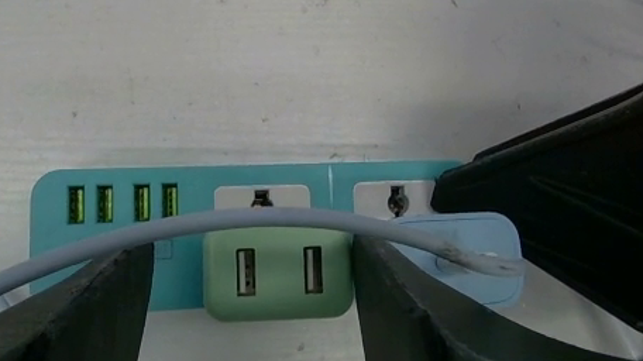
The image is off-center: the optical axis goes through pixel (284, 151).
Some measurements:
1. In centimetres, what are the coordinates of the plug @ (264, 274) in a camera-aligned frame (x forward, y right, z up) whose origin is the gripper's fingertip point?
(-0.6, 0.3, -0.7)
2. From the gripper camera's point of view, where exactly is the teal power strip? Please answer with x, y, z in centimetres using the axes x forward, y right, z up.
(18.3, -7.2, -1.6)
